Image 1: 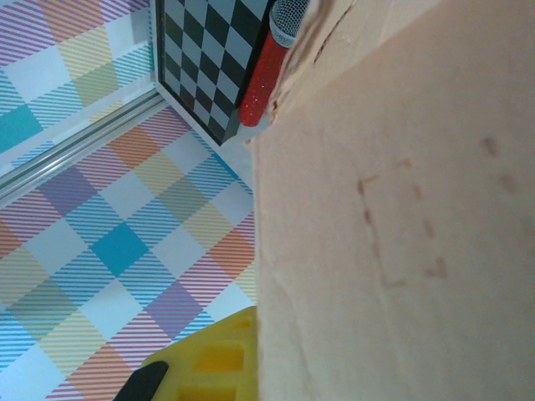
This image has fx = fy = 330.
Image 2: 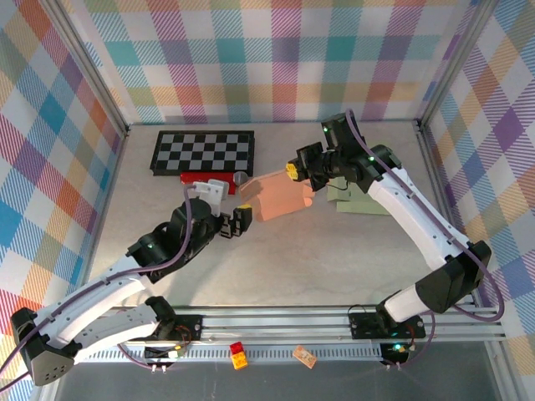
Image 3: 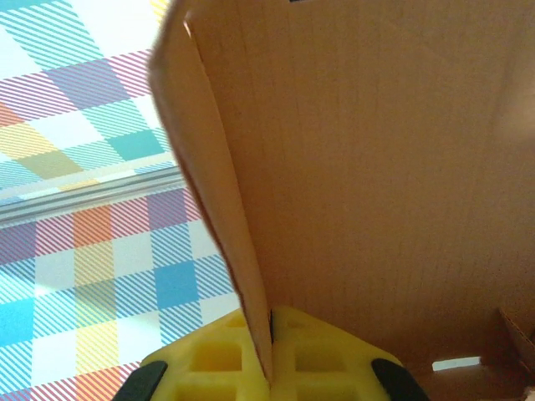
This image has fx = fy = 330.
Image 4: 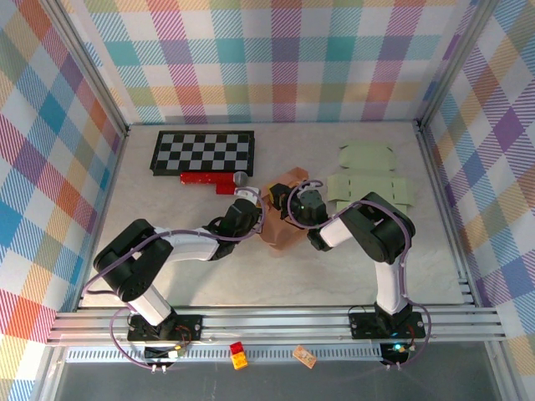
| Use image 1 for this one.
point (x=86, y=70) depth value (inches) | 24 |
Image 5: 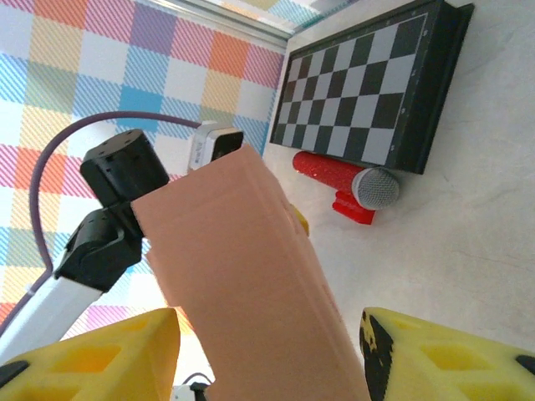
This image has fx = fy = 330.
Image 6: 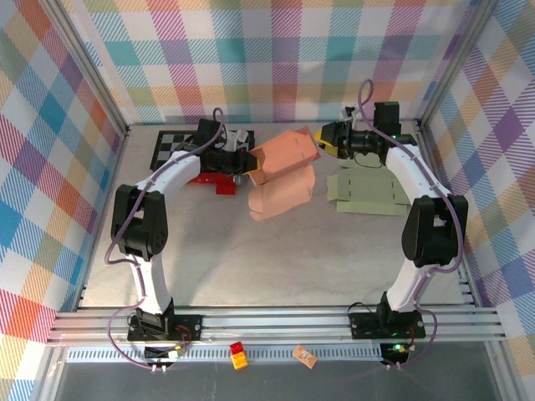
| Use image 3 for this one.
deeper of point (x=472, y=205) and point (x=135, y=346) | point (x=135, y=346) |
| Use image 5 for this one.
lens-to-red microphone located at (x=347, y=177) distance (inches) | 16 |
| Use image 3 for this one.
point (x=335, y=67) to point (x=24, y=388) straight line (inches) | 33 |
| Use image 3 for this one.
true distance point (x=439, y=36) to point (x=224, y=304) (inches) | 26 |
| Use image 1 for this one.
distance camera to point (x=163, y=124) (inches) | 32 |
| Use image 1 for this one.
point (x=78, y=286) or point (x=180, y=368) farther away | point (x=78, y=286) |
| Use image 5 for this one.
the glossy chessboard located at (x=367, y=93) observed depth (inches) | 16 |
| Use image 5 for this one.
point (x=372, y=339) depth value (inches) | 3 |
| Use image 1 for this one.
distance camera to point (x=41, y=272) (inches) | 26 |
